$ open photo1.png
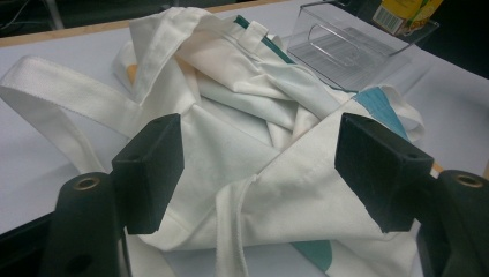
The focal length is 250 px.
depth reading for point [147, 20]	9in.
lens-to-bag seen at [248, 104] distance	12in.
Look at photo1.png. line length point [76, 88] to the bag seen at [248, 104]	7in.
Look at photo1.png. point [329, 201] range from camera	7in.
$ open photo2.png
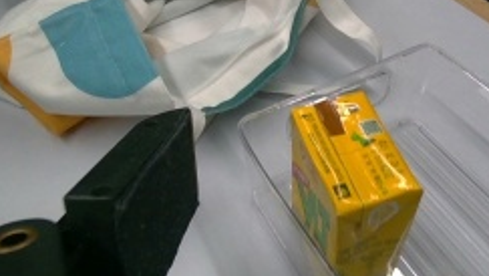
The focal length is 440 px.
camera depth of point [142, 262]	3in.
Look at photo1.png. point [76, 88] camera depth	6in.
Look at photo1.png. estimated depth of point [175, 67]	10in.
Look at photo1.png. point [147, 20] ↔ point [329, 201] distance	9in.
